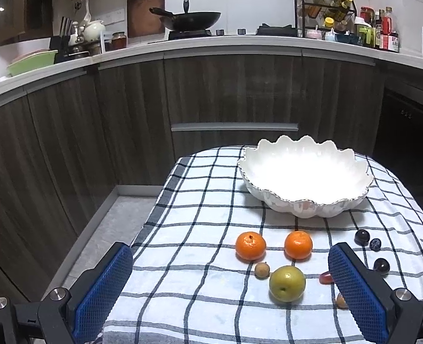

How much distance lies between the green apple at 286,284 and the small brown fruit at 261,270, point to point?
5.5 centimetres.
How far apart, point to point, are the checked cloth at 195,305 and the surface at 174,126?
92.4 centimetres.
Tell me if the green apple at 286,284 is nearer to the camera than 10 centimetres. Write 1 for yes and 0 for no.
0
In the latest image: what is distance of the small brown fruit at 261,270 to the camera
30.5 centimetres.
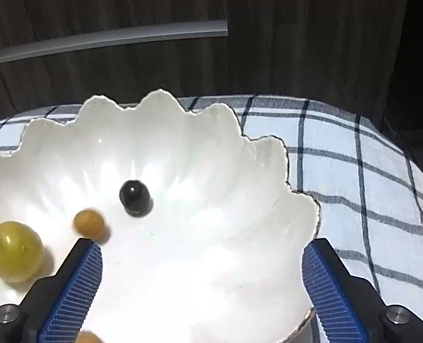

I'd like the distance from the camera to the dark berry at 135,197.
28.5 centimetres.
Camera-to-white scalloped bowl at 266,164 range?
25.9 centimetres.
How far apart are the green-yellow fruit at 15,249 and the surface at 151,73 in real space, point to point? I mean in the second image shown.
64.5 centimetres.
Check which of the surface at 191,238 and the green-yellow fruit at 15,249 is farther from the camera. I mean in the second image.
The surface at 191,238.
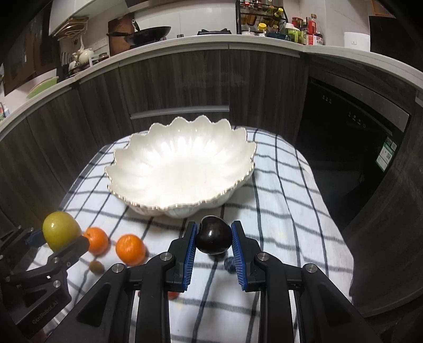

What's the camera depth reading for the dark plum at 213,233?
10.6 centimetres.
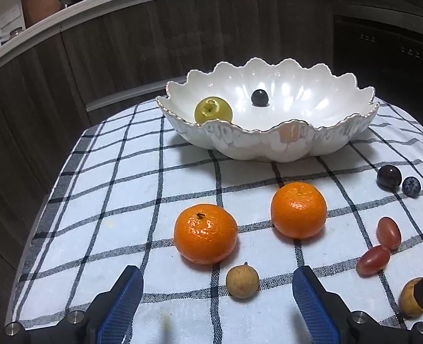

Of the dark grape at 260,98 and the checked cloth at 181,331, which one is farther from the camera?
The dark grape.
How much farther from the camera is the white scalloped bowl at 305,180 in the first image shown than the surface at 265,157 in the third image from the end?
26.0 centimetres.
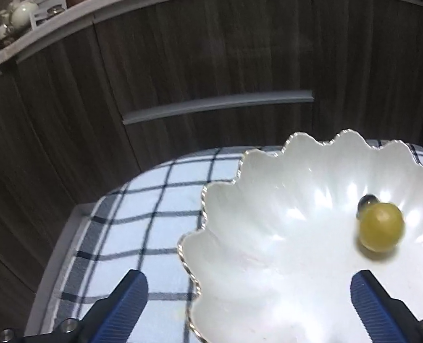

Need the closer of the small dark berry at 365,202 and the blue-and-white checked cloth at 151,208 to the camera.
The small dark berry.
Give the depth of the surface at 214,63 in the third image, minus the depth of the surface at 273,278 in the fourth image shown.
47.9 centimetres.
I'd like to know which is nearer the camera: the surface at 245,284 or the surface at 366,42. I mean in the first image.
The surface at 245,284.
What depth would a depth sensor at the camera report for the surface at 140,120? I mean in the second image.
31.5 centimetres.
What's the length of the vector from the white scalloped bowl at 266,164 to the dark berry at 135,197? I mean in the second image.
10.9 centimetres.
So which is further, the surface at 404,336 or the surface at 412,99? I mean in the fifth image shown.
The surface at 412,99.
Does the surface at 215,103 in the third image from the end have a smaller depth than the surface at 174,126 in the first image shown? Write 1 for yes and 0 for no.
1
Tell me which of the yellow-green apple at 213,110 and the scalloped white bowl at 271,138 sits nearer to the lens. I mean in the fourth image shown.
The scalloped white bowl.
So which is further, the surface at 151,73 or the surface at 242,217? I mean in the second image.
The surface at 151,73.
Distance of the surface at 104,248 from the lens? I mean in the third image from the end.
20.1 centimetres.
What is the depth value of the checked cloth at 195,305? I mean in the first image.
28.0 centimetres.
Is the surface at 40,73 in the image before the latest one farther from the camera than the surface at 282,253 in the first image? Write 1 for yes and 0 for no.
1
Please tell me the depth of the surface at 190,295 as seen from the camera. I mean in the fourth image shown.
15.0 centimetres.
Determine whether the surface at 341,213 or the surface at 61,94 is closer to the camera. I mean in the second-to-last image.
The surface at 341,213.
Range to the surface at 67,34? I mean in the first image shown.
117.1 centimetres.
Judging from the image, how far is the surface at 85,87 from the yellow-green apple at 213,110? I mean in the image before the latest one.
72.1 centimetres.
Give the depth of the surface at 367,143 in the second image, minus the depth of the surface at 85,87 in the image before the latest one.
-44.3 centimetres.
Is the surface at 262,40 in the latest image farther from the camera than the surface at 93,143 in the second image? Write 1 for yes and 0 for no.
1
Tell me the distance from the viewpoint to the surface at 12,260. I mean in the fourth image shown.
63.8 centimetres.
